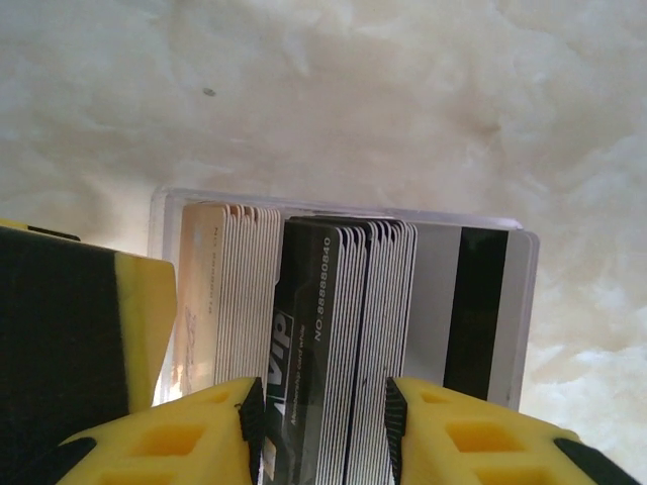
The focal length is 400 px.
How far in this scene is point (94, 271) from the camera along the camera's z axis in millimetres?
68

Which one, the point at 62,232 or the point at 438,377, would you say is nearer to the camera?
the point at 438,377

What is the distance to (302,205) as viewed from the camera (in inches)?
6.51

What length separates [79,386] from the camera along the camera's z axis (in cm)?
6.7

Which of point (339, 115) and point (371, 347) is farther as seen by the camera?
point (339, 115)

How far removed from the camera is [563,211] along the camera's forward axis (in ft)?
0.58

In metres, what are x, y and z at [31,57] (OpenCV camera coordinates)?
(-0.111, -0.072, 0.150)

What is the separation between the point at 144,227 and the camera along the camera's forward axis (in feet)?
0.52

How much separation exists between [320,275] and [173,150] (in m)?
0.10

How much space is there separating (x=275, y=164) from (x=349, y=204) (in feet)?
0.11

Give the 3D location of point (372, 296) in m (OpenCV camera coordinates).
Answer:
(0.012, 0.012, 0.100)

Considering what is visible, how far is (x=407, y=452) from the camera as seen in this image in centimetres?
7.8

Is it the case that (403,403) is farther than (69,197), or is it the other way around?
(69,197)

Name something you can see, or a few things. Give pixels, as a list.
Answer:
- small clear plastic box (335, 203)

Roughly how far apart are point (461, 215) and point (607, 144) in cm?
7.6

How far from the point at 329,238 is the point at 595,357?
163 millimetres

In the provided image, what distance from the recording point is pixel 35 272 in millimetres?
60

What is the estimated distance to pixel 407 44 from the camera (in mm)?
165
